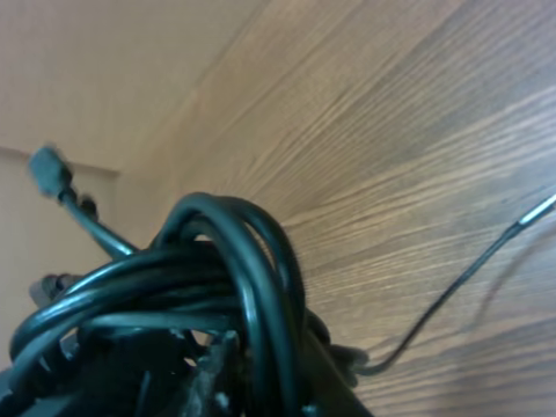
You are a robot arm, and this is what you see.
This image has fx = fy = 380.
In the real scene, the surface at <257, 41> and the surface at <492, 141> are separated by 427 mm, point to point.
In camera coordinates, the surface at <221, 212> has a depth of 89 mm.
The surface at <278, 34> has a depth from the camera of 572 mm.
Of the surface at <235, 353> and the surface at <445, 172>, the one farther from the camera is the surface at <445, 172>.
In camera coordinates, the surface at <257, 41> has a depth of 615 mm.
The surface at <401, 126> and the surface at <221, 212> sit about 342 mm from each other.
